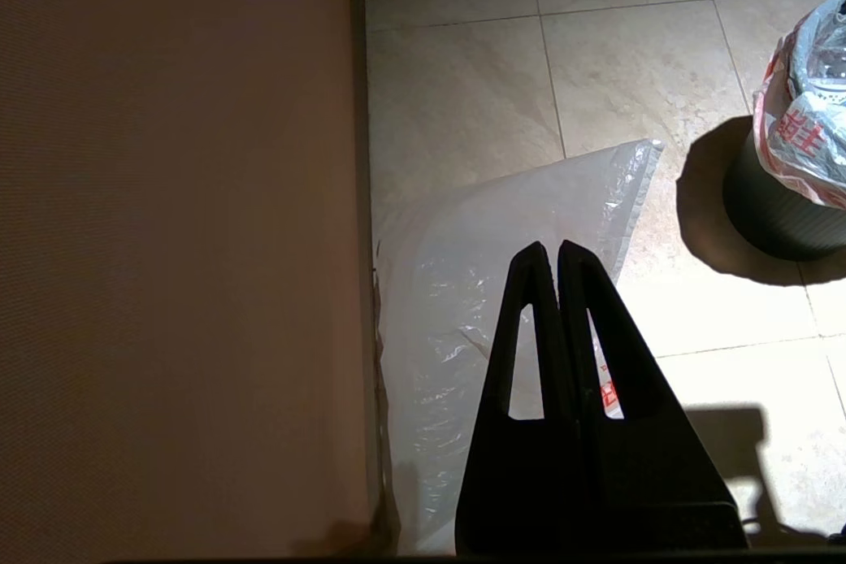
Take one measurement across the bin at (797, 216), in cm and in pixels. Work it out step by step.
Real size ≈ 18.6 cm
Edges: (725, 170), (844, 246)
Apparent size = √((844 - 725)² + (246 - 170)²) = 141 px
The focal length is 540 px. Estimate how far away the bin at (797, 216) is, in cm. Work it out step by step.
Distance = focal length · real size / apparent size = 540 · 18.6 / 141 = 71.2 cm
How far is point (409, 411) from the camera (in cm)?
48.4
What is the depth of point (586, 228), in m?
0.53
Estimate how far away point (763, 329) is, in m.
0.73
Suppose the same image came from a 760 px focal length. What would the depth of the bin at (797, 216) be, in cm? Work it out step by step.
Distance = focal length · real size / apparent size = 760 · 18.6 / 141 = 100.3 cm
